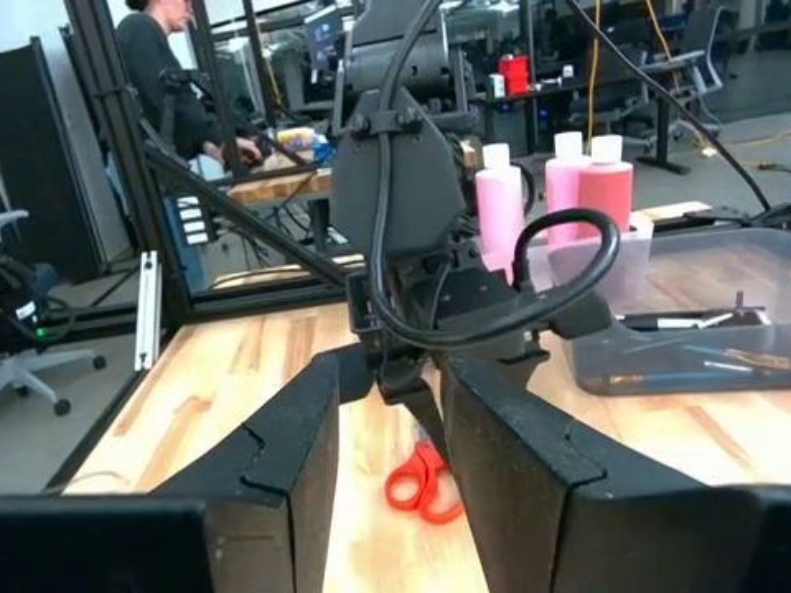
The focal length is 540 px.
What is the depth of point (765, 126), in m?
4.46
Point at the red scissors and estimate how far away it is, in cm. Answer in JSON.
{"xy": [422, 468], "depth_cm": 38.2}
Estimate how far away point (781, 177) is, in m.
3.52
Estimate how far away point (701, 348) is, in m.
0.40
